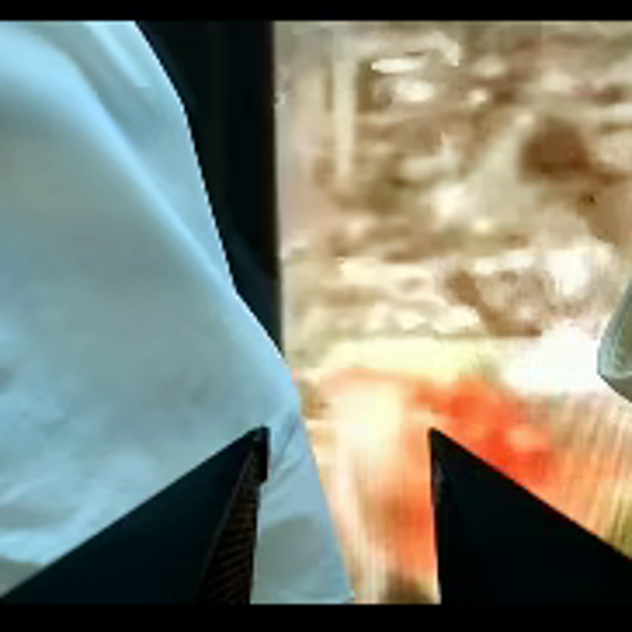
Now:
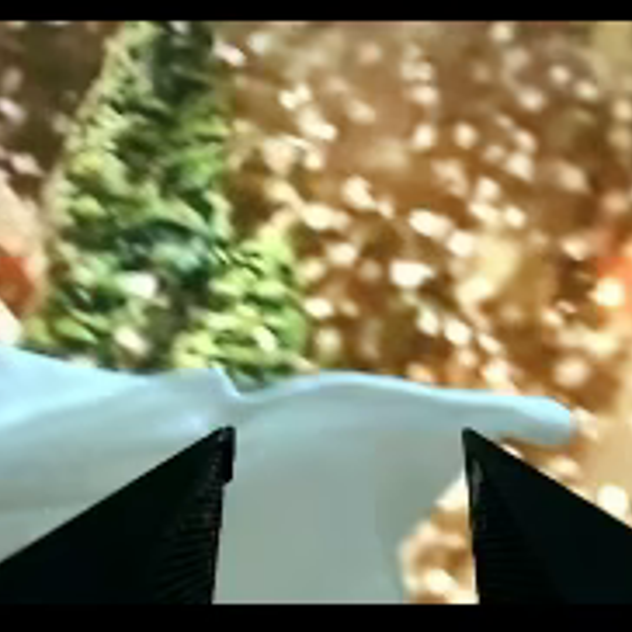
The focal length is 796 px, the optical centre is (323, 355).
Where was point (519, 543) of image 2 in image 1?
on the gripper
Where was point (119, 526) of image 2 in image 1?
on the gripper
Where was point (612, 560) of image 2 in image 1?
on the gripper
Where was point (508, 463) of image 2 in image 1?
on the gripper
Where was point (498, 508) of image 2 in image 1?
on the gripper
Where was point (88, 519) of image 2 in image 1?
on the gripper
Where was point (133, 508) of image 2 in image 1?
on the gripper
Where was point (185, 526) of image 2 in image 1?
on the gripper
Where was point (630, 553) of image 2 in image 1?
on the gripper
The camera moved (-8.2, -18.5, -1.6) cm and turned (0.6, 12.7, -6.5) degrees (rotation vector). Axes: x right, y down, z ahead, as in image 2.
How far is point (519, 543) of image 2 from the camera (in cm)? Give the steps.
Match in image 1: it moves with the camera, so can't triangulate
Estimated depth: about 12.8 cm
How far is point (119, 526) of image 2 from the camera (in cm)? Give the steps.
Match in image 1: it moves with the camera, so can't triangulate
Estimated depth: about 11.8 cm
